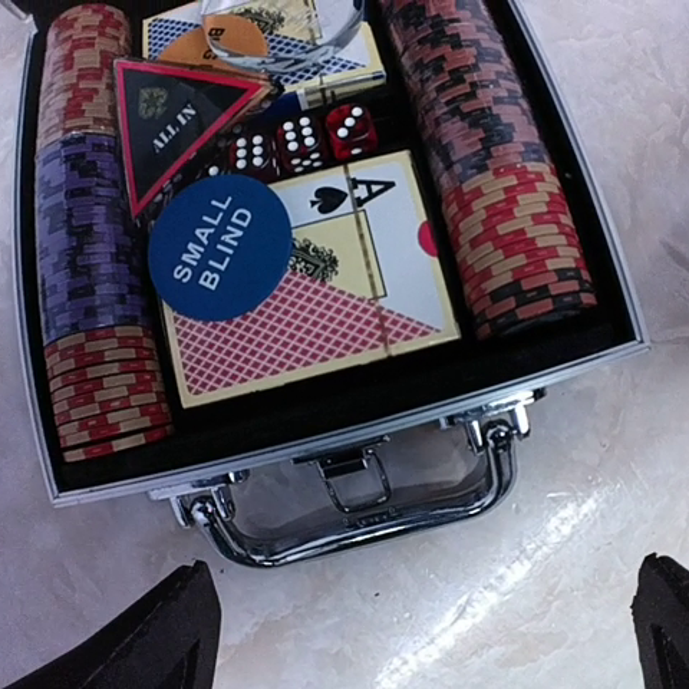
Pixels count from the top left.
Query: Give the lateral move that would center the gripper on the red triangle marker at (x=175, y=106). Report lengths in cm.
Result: left: 8.0 centimetres
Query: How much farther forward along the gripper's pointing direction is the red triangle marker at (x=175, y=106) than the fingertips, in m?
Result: 0.099 metres
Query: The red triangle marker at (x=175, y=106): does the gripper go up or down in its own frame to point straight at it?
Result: up
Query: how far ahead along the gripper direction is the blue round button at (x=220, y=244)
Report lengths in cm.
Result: 8.4 centimetres
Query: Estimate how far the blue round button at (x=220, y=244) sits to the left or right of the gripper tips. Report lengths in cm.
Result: left: 6.2 centimetres
